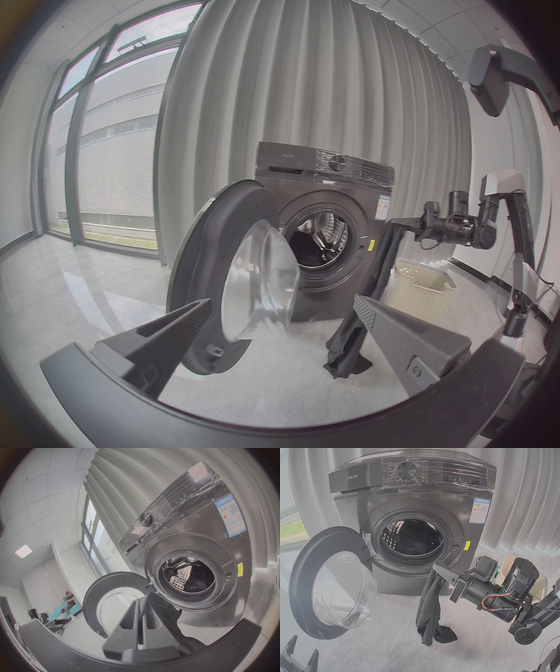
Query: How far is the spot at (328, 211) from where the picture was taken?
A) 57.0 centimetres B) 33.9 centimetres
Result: A)
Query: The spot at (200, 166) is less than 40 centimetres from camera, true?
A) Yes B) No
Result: B)
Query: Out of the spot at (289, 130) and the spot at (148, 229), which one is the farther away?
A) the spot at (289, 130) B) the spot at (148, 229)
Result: B)
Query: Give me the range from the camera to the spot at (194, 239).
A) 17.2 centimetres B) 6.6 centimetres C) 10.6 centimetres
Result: A)
